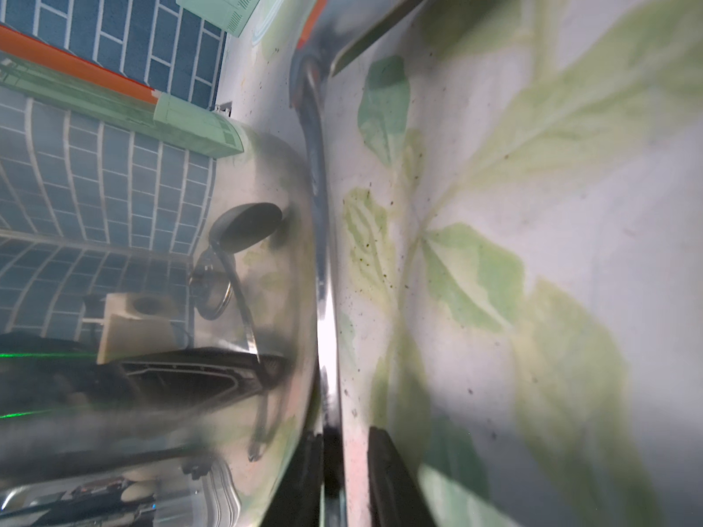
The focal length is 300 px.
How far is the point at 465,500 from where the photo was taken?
0.073 metres

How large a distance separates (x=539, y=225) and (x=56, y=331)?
0.477ft

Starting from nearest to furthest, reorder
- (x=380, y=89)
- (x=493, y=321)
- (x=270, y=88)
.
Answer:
(x=493, y=321) < (x=380, y=89) < (x=270, y=88)

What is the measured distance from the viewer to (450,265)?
0.293 feet

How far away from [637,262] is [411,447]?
70 mm

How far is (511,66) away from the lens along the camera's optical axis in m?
0.084

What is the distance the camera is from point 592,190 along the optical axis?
2.54 inches

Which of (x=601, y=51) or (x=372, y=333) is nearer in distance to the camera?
(x=601, y=51)

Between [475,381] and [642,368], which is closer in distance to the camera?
[642,368]

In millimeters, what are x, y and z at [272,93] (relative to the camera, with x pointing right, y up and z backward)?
(-72, 143, -269)

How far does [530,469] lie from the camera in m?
0.064

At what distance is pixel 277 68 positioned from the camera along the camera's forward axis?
0.268 m

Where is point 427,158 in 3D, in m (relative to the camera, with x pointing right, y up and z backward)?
(0.026, 0.033, -0.103)

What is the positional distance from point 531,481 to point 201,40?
81.9cm

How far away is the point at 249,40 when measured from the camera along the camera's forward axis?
0.403m

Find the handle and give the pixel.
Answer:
[323,283]

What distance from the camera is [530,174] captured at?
0.247 feet

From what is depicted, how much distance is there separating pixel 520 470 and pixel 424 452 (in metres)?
0.027
